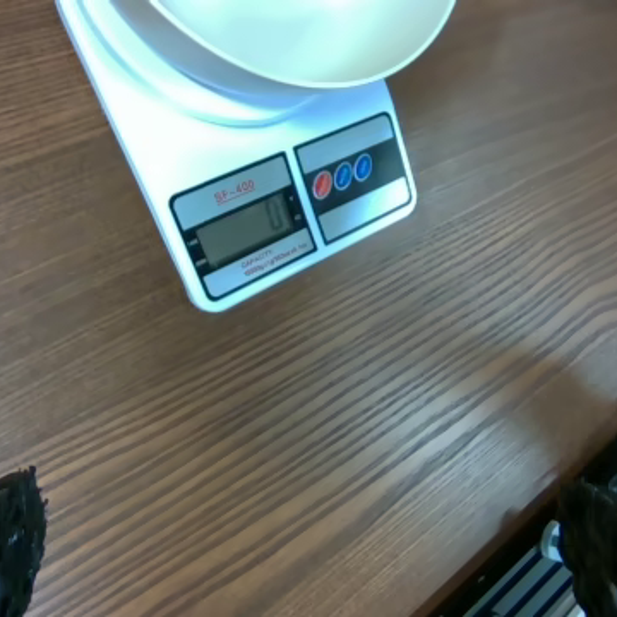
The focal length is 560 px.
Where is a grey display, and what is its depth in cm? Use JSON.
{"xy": [257, 223], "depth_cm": 28.3}
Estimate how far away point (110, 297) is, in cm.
26.7
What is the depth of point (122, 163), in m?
0.268
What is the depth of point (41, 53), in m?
0.250
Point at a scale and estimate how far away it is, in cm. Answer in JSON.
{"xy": [273, 173], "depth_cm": 28.3}
